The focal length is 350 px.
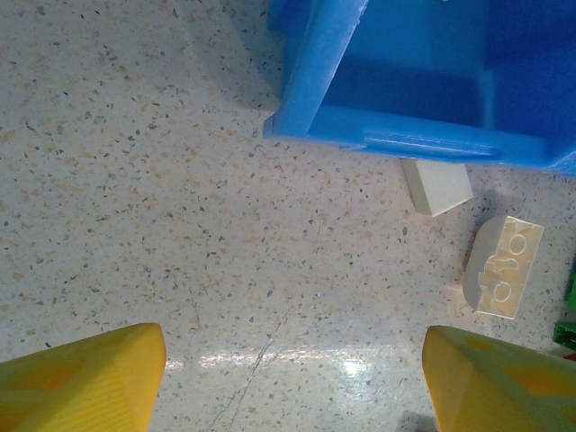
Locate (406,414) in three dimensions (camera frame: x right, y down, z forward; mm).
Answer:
(84, 141, 247)

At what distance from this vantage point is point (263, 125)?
0.631 ft

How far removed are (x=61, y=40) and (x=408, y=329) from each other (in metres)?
0.259

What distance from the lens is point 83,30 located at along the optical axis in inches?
6.56

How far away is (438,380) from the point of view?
0.084 m

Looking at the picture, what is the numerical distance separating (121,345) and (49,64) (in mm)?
155

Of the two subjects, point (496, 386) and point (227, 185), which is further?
point (227, 185)

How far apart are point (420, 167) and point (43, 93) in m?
0.202

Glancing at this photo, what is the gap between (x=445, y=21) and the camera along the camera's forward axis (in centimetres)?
20.8

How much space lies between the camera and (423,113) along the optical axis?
8.36 inches

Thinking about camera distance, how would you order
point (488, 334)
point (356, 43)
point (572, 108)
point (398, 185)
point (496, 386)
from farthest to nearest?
point (488, 334) > point (398, 185) > point (356, 43) > point (572, 108) > point (496, 386)

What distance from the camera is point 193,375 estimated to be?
0.669 ft

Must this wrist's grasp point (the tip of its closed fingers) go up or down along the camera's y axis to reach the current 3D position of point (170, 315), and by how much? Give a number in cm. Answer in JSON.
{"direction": "down", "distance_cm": 2.2}

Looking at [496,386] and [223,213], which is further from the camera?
[223,213]

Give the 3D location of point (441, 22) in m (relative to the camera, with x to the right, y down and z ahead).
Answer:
(0.092, -0.116, 0.208)

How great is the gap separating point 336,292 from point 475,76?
0.161 m

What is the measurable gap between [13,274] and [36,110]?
0.270 feet

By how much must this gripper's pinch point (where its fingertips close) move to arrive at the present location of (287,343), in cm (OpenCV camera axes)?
(-0.2, 4.5, 12.3)

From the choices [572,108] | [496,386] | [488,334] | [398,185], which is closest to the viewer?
[496,386]

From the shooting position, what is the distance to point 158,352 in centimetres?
9.0

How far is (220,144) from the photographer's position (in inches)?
7.47

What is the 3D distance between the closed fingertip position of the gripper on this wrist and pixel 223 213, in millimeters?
115

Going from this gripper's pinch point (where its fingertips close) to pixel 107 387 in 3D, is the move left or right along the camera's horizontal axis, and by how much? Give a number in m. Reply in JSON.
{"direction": "left", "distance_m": 0.036}

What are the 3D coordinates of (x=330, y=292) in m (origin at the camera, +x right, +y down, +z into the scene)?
(0.027, 0.048, 0.219)

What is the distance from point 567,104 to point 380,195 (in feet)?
0.332

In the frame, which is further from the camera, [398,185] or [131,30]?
[398,185]

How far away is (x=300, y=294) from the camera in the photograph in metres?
0.214
